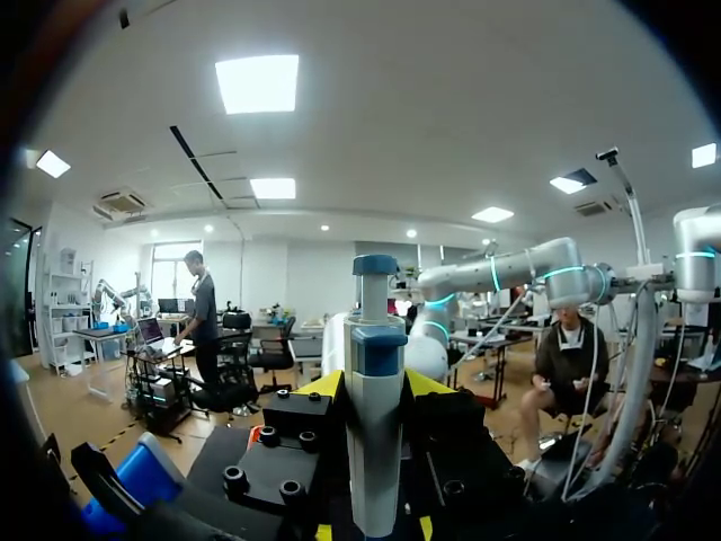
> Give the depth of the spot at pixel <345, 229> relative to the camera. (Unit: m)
4.630m
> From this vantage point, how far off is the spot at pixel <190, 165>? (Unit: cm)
185.9cm
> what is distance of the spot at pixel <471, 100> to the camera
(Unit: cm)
138.4cm
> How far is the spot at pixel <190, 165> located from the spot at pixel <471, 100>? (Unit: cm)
286.8cm
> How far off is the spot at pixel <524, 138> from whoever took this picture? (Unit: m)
1.707m
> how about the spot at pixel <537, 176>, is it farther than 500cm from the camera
No
